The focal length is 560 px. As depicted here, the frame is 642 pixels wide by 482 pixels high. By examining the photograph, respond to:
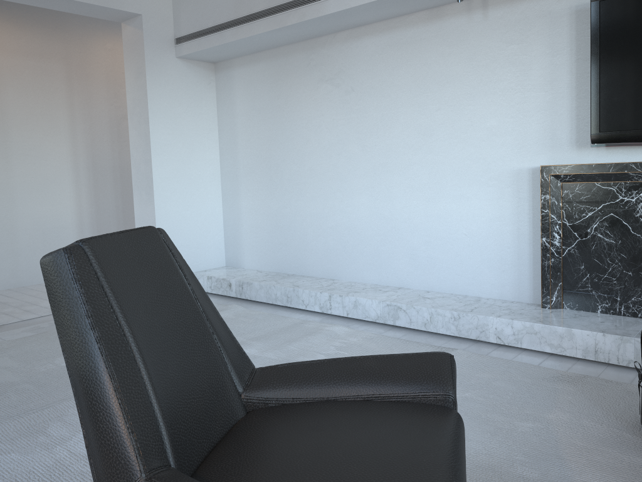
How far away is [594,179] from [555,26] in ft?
2.70

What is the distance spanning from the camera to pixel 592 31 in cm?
268

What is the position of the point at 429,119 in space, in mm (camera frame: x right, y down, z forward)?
(668, -611, 3430)

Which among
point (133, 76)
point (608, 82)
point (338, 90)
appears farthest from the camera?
point (133, 76)

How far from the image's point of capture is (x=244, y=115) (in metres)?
4.52

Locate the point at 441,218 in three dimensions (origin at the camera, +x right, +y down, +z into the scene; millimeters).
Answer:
(746, 0, 3436)

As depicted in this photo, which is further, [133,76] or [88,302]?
[133,76]

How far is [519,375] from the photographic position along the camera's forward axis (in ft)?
8.05

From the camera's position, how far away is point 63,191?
17.6 ft

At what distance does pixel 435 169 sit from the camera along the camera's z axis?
11.3 feet

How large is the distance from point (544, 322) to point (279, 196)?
2256mm

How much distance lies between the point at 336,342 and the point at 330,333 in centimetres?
16

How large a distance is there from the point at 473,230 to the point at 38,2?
3277mm

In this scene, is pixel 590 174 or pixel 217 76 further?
pixel 217 76

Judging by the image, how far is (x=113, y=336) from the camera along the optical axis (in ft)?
3.41

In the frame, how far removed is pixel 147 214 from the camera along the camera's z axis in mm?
4392

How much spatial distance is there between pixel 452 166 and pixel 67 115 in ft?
12.8

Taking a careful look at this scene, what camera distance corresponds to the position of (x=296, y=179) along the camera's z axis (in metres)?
4.20

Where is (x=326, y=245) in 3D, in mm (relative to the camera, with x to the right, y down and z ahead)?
(44, 193, 4065)

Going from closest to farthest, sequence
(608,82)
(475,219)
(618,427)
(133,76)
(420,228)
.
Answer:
(618,427), (608,82), (475,219), (420,228), (133,76)

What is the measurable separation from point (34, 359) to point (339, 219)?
2.08m

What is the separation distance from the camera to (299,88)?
4105 millimetres

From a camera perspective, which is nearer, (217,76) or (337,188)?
(337,188)
